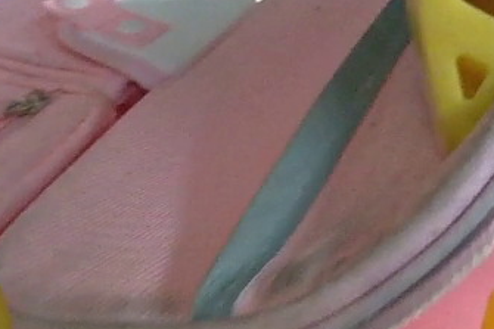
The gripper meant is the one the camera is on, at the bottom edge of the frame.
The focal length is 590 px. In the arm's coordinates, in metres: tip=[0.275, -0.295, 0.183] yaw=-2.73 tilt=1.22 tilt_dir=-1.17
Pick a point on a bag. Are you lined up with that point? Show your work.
Bag: at (266, 320)
Spot straight below the gripper: (244, 318)
Gap right in the picture ≈ 0.002 m
Gap up in the picture ≈ -0.005 m
Picture right, in the arm's axes = (cos(yaw), sin(yaw)) = (cos(-2.73), sin(-2.73)) = (-0.916, -0.400)
Picture up, in the arm's axes = (-sin(yaw), cos(yaw)) = (0.400, -0.916)
Move = gap right · picture right + gap up · picture up = 0.002 · (-0.916, -0.400) + (-0.005) · (0.400, -0.916) = (-0.004, 0.004) m
New position = tip + move = (0.275, -0.295) + (-0.004, 0.004) = (0.271, -0.291) m
Length of the move = √((-0.004)² + 0.004²) = 0.006 m
Lined up (within 0.02 m)? 0.006 < 0.02, so yes
